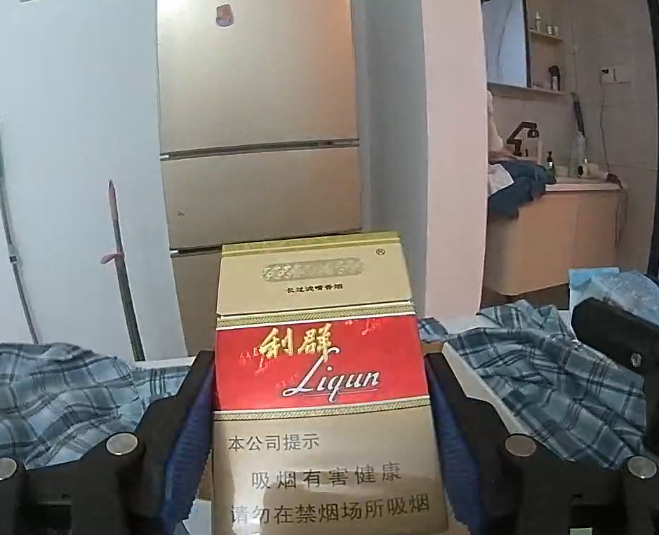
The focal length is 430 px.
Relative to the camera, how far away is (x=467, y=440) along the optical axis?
83mm

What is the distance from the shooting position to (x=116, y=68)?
1.305 meters

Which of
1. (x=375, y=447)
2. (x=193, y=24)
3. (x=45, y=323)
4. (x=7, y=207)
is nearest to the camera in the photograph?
(x=375, y=447)

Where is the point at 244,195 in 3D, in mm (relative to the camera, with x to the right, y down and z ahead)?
(-217, -182, 1077)

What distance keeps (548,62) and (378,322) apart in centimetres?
226.5

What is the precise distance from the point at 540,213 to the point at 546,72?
0.919 metres

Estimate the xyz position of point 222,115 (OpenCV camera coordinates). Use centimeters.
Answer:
(-26.6, -37.8, 100.6)

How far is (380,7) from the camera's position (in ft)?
4.580

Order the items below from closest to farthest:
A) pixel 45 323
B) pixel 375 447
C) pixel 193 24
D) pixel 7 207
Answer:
pixel 375 447
pixel 193 24
pixel 7 207
pixel 45 323

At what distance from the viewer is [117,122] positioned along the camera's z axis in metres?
1.363

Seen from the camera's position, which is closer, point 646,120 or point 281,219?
point 281,219

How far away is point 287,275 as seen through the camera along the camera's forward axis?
0.409 ft

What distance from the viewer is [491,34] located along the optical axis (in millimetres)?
1813

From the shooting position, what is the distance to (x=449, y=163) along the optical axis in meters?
1.312

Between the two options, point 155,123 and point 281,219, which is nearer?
point 281,219

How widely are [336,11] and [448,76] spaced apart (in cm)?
42.9

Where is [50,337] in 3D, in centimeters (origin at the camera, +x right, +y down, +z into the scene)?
(-113.6, 29.9, 148.0)

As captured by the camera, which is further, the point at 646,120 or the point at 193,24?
the point at 646,120

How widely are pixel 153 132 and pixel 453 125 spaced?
1044 millimetres

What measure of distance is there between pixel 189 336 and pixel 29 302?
86.2 centimetres

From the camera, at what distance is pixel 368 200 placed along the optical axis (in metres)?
1.766

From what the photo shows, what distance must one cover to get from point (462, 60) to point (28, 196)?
161.9 centimetres

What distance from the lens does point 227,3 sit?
925 mm
